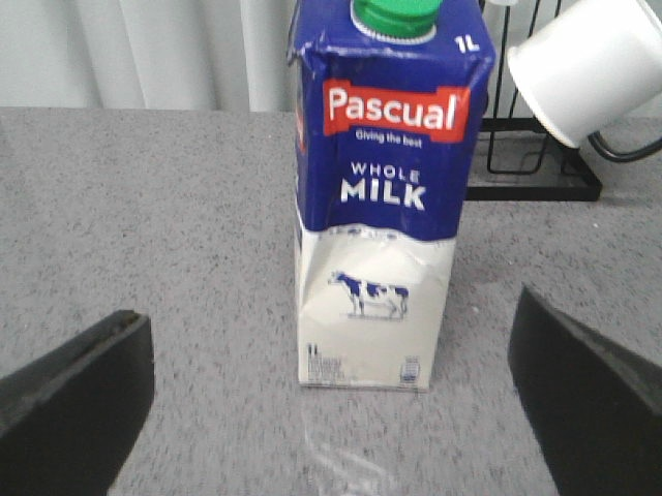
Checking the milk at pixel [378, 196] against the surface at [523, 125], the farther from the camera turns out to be the surface at [523, 125].
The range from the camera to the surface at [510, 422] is 10.8in.
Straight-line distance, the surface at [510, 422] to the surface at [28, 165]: 18.4in.
